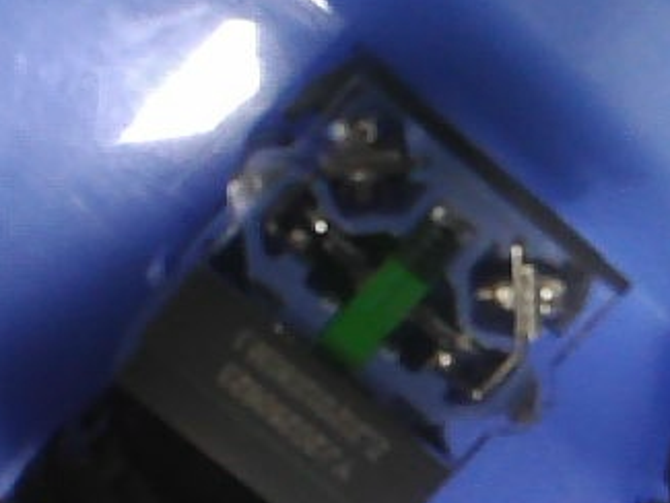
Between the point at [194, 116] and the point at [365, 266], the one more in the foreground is the point at [365, 266].
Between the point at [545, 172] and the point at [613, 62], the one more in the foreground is the point at [613, 62].
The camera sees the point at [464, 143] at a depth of 9.4 cm.
